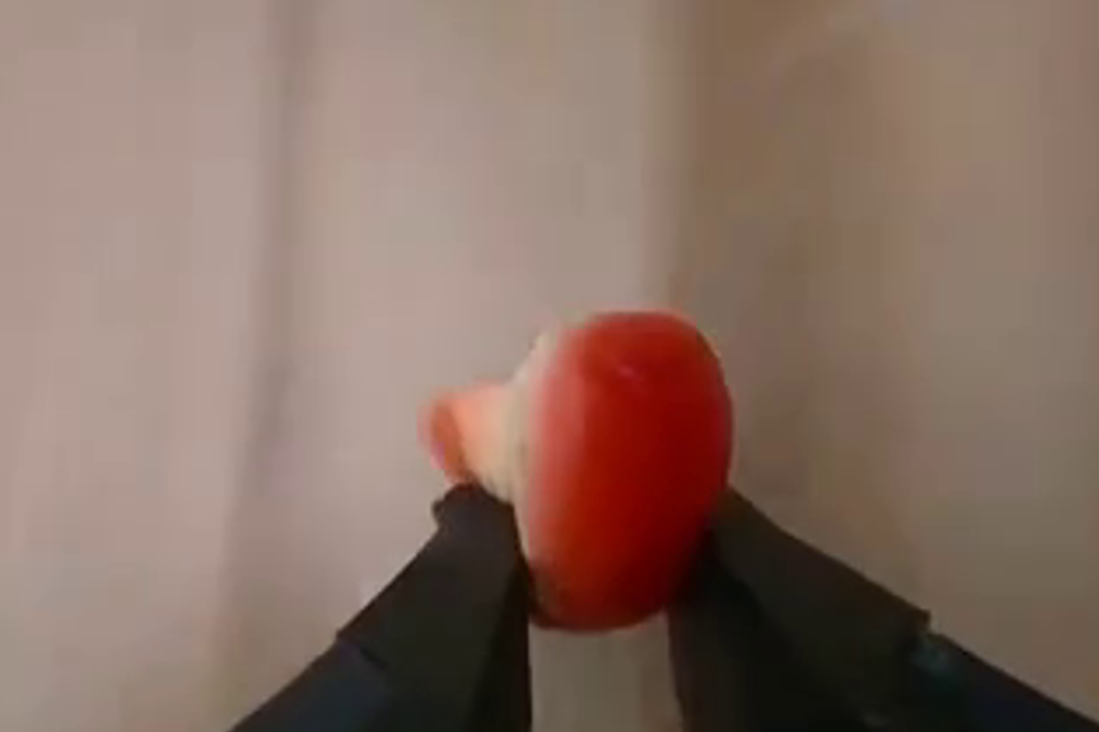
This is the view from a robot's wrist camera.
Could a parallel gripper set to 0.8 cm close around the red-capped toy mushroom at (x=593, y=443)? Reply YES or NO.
NO
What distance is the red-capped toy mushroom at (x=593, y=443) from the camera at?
8.7 cm
